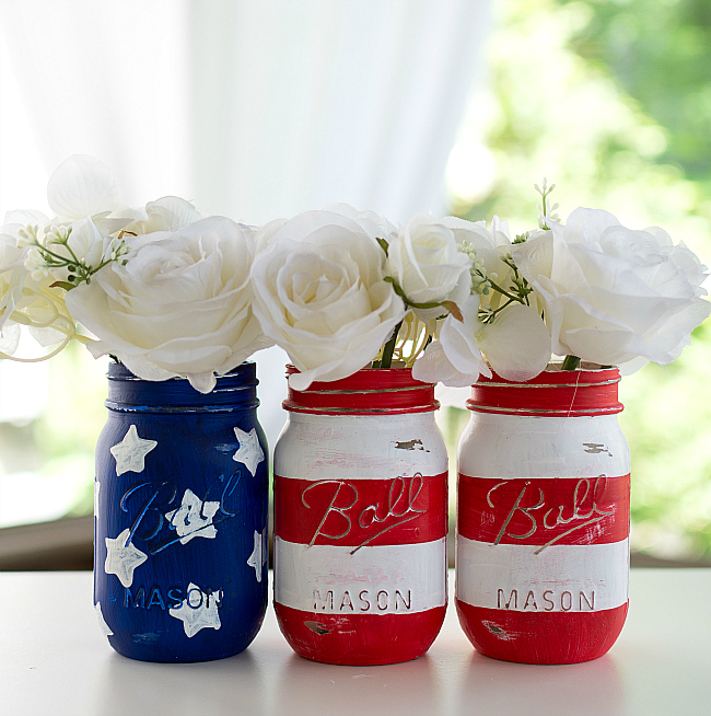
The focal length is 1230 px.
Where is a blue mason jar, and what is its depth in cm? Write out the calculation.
Position in the image: (182, 518)
Endpoints: (177, 660), (184, 380)
Size in pixels = sqrt((184 - 177)^2 + (660 - 380)^2) = 280 px
Actual size ≈ 12.3 cm
Distance = focal length * actual size / size in pixels = 1230 * 12.3 / 280 = 54.0 cm
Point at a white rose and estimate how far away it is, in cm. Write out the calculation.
Position in the image: (176, 304)
Endpoints: (93, 331), (248, 278)
Size in pixels = sqrt((248 - 93)^2 + (331 - 278)^2) = 164 px
Actual size ≈ 6.7 cm
Distance = focal length * actual size / size in pixels = 1230 * 6.7 / 164 = 50.2 cm
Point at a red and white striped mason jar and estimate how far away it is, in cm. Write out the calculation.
Position in the image: (360, 520)
Endpoints: (358, 665), (366, 369)
Size in pixels = sqrt((366 - 358)^2 + (665 - 369)^2) = 296 px
Actual size ≈ 12.9 cm
Distance = focal length * actual size / size in pixels = 1230 * 12.9 / 296 = 53.6 cm
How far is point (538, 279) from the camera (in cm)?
51.1
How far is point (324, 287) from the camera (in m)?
0.49
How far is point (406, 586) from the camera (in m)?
0.53
